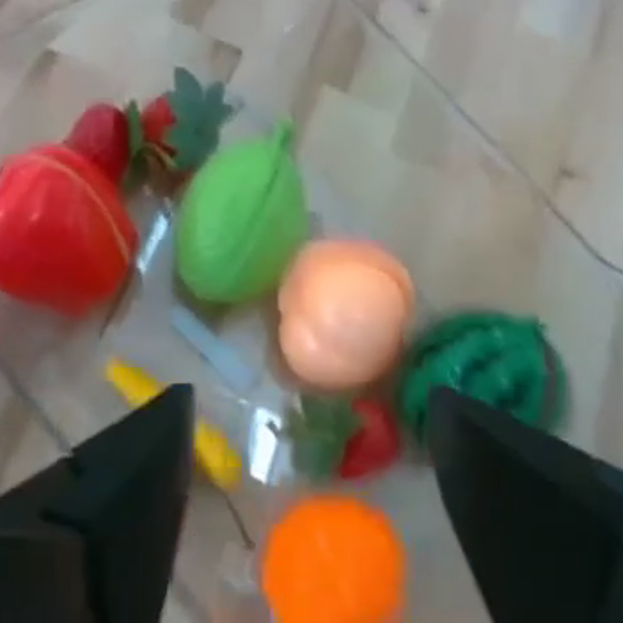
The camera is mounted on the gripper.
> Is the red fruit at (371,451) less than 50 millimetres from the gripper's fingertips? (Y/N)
N
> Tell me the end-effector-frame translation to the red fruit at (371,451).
right by 31 millimetres, then down by 68 millimetres, then forward by 88 millimetres
